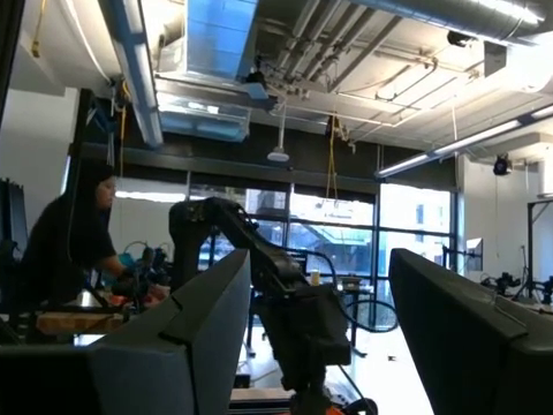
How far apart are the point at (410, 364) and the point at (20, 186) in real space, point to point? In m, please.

Roughly 4.122 metres

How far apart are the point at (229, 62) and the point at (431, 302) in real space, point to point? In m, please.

Roughly 3.228 metres

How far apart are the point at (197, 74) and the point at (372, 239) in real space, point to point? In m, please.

Roughly 3.032 metres

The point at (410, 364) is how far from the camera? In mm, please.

Roughly 3688 millimetres

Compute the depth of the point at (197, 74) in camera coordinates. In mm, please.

Roughly 3328 millimetres

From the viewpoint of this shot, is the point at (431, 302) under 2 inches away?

No

